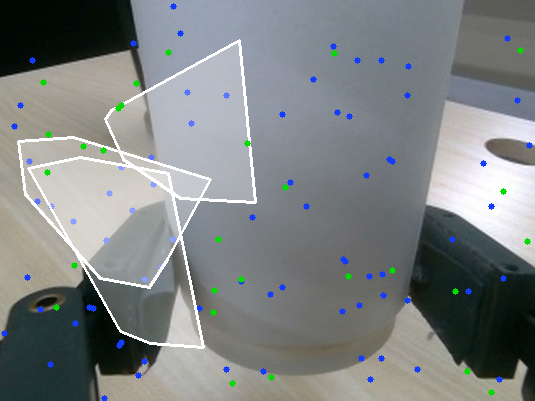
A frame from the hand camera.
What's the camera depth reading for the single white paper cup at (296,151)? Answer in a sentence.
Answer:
The single white paper cup at (296,151) sits 2.3 in from the camera.
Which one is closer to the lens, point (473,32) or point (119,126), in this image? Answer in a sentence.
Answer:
Between point (473,32) and point (119,126), the lens is nearest to point (119,126).
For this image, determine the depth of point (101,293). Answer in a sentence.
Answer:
Along the camera's viewing axis, point (101,293) is 2.4 in out.
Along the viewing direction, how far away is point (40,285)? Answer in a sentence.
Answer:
The image puts point (40,285) at a depth of 7.3 in.
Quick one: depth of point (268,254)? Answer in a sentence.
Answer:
From the viewpoint of this photo, point (268,254) is 2.6 in away.
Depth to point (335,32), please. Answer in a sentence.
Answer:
The camera sees point (335,32) at a depth of 2.0 in.
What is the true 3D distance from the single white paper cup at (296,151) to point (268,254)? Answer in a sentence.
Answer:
The distance separating the single white paper cup at (296,151) and point (268,254) is roughly 0.8 in.
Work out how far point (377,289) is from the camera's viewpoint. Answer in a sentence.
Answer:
Point (377,289) lies at roughly 2.9 in from the camera.
